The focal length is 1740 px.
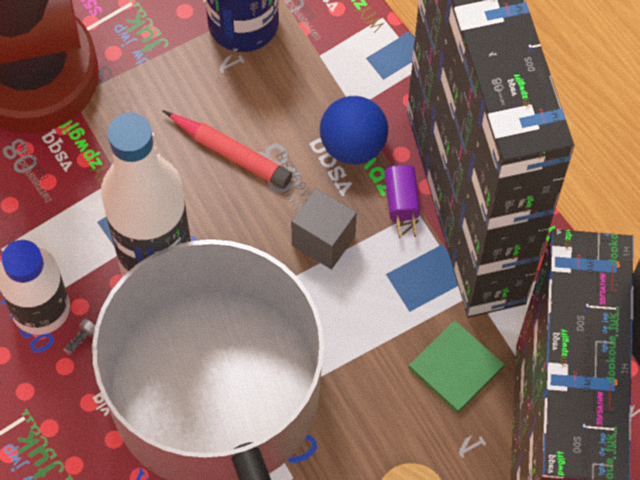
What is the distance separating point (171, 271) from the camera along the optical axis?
1341mm

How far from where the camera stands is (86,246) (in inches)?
55.71

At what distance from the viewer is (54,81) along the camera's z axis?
143.6cm

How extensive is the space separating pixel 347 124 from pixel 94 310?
252mm

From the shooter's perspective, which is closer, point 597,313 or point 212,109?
point 597,313

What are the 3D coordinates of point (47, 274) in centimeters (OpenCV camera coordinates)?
(-20.7, 2.6, 131.9)

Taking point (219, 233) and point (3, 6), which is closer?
point (3, 6)

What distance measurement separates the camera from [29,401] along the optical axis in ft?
4.47

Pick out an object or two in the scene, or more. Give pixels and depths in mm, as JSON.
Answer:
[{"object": "pot", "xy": [210, 361], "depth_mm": 1370}, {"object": "plug", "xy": [402, 195], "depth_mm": 1408}]

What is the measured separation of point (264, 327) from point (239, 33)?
0.25 m

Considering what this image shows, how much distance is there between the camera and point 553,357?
113.7cm

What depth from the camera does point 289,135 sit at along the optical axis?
4.776 feet

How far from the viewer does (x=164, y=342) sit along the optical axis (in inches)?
54.20

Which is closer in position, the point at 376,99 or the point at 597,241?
the point at 597,241

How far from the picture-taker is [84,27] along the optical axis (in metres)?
1.46

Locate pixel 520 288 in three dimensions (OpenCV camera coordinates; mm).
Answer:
(156, 38, 1357)

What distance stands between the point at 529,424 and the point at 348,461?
0.18m

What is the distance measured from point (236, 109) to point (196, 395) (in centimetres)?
25.6
